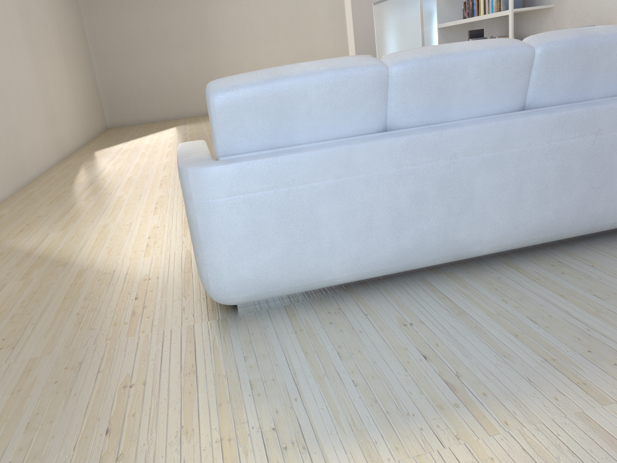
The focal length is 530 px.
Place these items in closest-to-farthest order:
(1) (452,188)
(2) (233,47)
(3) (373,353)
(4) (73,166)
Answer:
(3) (373,353) < (1) (452,188) < (4) (73,166) < (2) (233,47)

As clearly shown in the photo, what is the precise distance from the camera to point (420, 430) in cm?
127

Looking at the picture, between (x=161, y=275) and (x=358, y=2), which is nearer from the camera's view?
(x=161, y=275)

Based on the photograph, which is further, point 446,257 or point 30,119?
point 30,119

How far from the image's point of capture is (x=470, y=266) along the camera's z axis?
215cm

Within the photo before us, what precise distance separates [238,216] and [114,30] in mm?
10606

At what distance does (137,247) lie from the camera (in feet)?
9.65

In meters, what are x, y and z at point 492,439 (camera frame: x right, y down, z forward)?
(0.42, 0.47, 1.21)

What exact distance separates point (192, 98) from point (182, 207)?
27.8 ft

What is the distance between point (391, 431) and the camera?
1.27 meters

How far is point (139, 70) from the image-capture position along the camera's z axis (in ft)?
36.7

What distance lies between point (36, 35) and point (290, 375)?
706 cm

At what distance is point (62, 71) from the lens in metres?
8.05

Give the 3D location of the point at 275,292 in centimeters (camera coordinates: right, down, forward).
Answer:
(-12, 22, 195)

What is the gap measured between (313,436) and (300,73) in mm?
1164

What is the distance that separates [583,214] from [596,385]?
0.97 metres

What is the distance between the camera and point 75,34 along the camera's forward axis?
958 cm

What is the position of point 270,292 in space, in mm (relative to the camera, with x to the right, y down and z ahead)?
(-137, 220, 1941)

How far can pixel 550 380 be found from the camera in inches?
54.6

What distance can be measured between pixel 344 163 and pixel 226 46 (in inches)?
412

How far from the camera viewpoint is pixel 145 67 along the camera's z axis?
1121 centimetres

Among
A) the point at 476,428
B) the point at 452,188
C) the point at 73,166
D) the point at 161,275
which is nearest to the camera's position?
the point at 476,428
